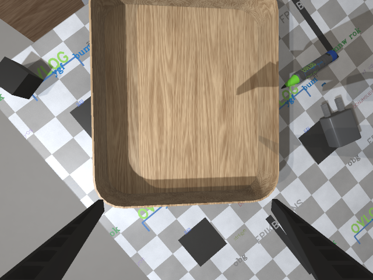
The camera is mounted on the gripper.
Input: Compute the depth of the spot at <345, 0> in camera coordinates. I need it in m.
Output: About 0.308 m.
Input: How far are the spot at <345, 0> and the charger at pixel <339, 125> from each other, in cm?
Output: About 18.4 cm.
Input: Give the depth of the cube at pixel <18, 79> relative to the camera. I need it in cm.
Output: About 23.8 cm.
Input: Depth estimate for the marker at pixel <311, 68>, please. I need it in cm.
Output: About 28.9 cm.
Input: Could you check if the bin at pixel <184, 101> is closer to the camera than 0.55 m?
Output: Yes.
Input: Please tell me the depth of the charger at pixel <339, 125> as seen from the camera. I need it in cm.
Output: About 28.7 cm.
